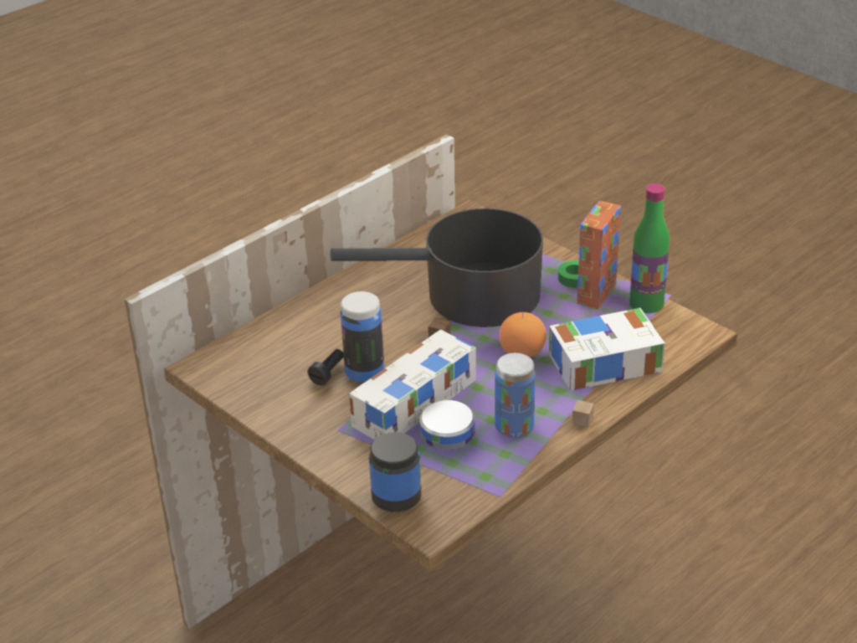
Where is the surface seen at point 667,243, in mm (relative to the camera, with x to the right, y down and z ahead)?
(397, -130, 2425)

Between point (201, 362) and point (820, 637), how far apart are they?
128.8 cm

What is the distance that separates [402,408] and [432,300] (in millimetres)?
343

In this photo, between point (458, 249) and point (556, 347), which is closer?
point (556, 347)

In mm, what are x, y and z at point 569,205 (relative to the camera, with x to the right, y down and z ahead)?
(390, -321, 4034)

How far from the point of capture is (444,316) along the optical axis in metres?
2.50

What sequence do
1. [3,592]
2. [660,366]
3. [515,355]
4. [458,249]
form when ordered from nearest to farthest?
[515,355]
[660,366]
[458,249]
[3,592]

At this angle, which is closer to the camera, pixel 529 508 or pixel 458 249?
pixel 458 249

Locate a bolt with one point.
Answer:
(324, 367)

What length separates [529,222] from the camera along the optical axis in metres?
2.53

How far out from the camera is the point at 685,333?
2.45m

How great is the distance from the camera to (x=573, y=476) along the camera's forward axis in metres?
3.15

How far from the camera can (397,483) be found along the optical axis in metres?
2.08

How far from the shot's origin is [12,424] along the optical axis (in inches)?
131.27

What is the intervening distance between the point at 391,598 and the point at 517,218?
827 millimetres

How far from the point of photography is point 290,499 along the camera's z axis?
288.5 centimetres

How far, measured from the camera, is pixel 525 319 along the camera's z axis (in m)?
2.37

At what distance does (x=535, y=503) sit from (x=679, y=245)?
41.98 inches
